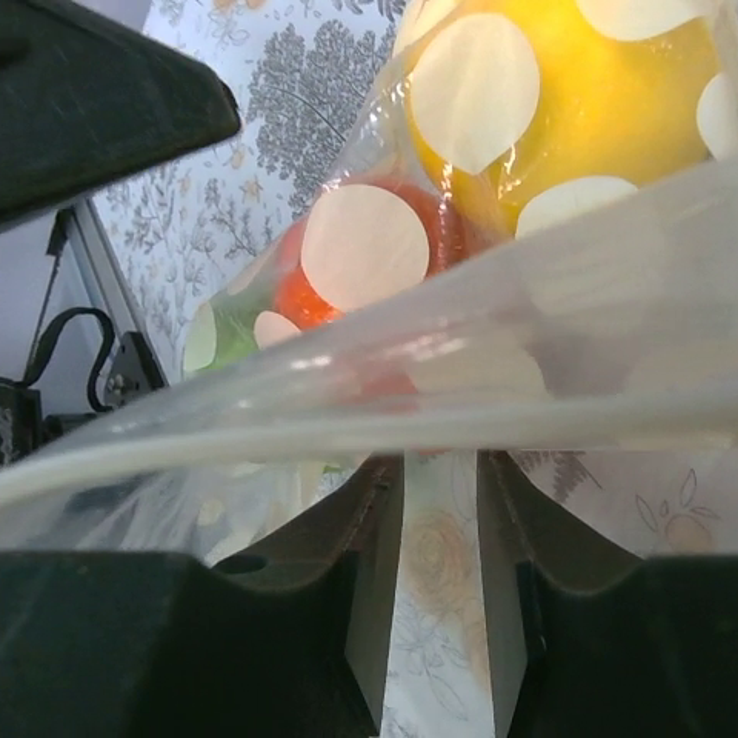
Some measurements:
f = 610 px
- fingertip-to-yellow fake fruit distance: 8.1 cm
